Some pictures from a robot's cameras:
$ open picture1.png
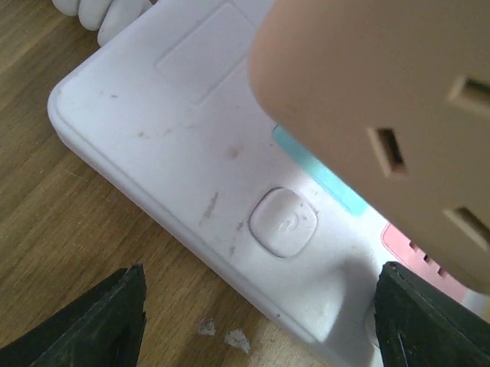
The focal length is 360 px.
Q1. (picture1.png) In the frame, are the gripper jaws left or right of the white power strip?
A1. right

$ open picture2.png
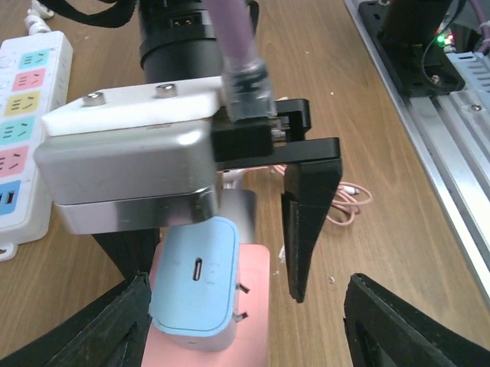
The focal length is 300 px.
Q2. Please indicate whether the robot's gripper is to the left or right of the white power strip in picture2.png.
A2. right

